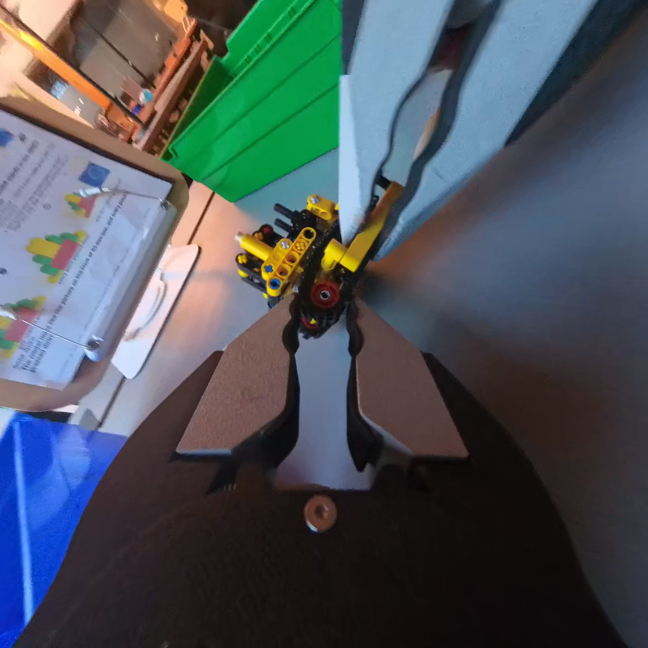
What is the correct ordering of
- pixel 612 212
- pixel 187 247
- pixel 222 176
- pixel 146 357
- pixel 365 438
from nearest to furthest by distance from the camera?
1. pixel 365 438
2. pixel 612 212
3. pixel 222 176
4. pixel 146 357
5. pixel 187 247

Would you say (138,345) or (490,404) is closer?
(490,404)

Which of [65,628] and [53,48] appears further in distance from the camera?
[53,48]

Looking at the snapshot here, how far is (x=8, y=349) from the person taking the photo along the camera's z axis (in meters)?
0.274

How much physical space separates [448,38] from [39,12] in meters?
7.006

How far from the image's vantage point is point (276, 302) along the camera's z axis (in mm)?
143

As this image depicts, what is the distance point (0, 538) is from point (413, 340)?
16.61 inches

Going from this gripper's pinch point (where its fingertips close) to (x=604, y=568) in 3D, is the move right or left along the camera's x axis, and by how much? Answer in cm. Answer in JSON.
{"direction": "right", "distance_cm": 9.1}

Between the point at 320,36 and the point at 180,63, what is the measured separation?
17.685 ft

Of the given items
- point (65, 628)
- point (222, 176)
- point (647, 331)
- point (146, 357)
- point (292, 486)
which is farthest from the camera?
point (146, 357)

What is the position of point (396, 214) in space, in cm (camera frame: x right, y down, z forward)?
(3.1, -4.7, 11.6)

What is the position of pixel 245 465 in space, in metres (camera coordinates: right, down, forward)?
(-0.018, 0.031, 0.060)

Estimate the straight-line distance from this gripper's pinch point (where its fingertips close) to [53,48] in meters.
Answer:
2.592

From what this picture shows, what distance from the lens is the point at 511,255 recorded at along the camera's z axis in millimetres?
142

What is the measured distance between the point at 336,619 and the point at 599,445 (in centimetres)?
11.6

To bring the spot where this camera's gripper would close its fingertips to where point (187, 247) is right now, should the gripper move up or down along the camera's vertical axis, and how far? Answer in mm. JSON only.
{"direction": "up", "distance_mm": 115}

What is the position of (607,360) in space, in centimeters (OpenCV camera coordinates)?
(11.0, 1.4, 10.6)

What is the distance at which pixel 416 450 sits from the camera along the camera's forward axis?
0.064 m

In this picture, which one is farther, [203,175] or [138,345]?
[138,345]

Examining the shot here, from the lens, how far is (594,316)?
11.3 centimetres

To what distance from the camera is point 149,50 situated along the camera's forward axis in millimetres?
4477

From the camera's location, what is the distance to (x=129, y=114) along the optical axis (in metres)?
1.669

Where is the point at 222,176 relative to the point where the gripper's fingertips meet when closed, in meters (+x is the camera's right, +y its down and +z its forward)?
(-0.136, -0.183, 0.213)

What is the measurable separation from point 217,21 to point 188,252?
260.7 centimetres

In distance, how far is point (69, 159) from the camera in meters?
0.333

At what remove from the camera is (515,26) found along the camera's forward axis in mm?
83

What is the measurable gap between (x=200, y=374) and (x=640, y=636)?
152mm
